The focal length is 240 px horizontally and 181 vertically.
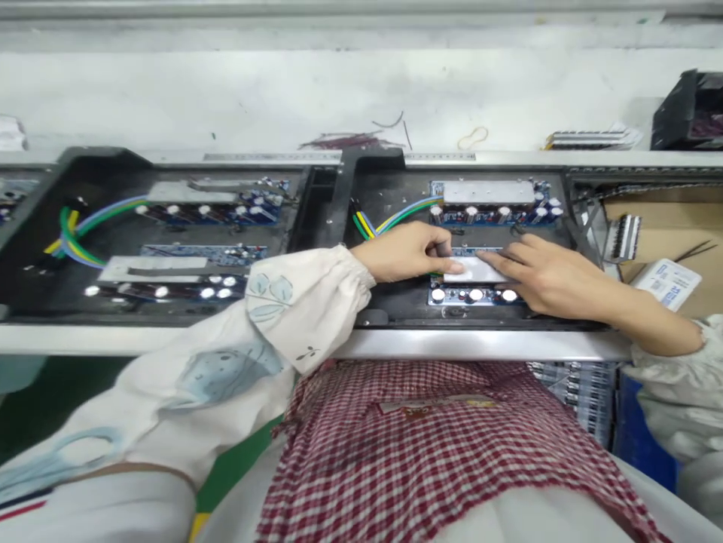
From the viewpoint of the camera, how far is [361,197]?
337mm

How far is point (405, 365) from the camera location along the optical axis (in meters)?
0.303

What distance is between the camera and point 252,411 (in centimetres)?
22.0

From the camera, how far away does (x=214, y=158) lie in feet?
1.392

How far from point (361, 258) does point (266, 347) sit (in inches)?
4.33

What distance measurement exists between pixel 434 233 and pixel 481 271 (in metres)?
0.071

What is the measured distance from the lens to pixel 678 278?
22.9 cm

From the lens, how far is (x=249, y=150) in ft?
1.530

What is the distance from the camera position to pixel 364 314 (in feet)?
0.753

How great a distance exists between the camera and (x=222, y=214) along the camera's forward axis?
1.226 feet

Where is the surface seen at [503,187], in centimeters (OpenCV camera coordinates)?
(16.9, -13.5, 25.0)

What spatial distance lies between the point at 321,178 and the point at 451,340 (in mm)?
370

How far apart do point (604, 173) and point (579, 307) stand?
0.994 feet

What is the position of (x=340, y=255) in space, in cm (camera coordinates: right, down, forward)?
(-1.4, -1.7, 20.4)

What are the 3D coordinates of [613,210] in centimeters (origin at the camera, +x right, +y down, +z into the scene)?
(44.5, -14.8, 31.4)

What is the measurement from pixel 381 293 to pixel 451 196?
0.174 meters

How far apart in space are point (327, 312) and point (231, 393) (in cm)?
10.2

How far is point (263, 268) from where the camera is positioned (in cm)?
21.8
